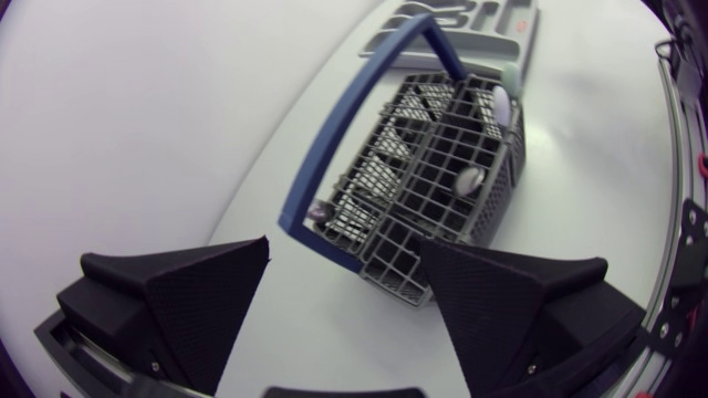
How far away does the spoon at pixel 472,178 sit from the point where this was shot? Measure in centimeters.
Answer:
18.4 centimeters
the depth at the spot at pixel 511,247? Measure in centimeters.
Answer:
23.1 centimeters
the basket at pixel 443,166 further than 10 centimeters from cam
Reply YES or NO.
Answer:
YES
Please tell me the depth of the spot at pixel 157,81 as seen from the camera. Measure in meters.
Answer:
0.465 meters
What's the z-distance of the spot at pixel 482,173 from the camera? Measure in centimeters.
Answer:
18.4 centimeters
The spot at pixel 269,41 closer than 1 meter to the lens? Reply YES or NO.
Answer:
YES
